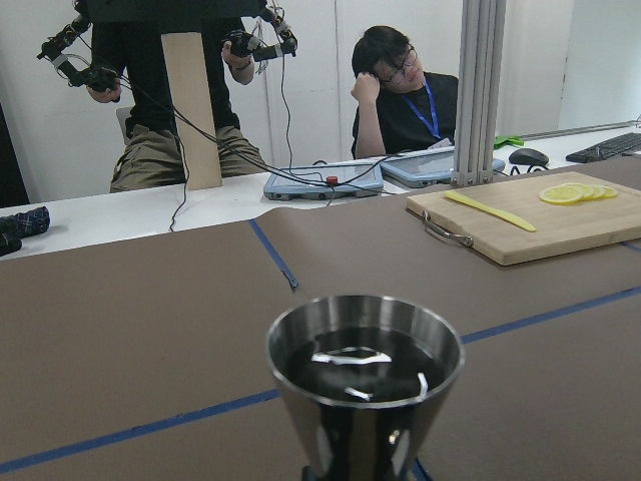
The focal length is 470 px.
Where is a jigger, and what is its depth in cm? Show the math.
Position in the image: (353, 435)
Edge pixels: (278, 388), (449, 388)
Apparent span = 449 - 278 = 171 px
Real span ≈ 6.8 cm
Depth = focal length · real span / apparent span = 470 · 6.8 / 171 = 18.7 cm
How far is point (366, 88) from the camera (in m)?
1.655
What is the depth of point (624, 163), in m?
0.908
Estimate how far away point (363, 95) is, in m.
1.664
